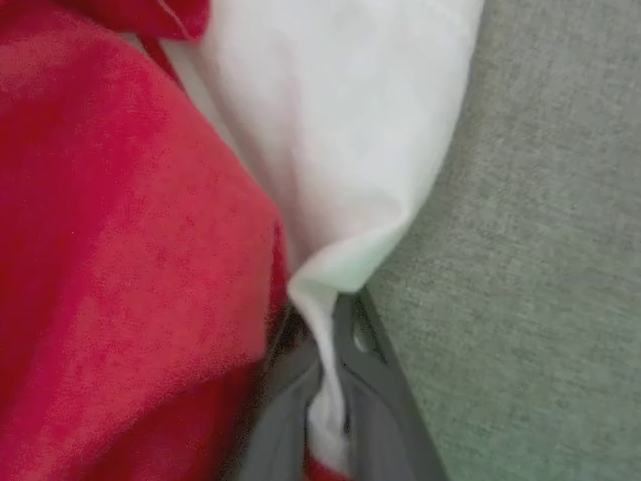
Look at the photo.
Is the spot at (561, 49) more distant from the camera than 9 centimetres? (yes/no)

Yes

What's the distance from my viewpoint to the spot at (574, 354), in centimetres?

10.2

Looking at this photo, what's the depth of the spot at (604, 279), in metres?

0.105

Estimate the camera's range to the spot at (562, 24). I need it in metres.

0.115

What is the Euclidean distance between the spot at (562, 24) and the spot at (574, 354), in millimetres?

77

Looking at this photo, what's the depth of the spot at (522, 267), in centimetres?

10.4

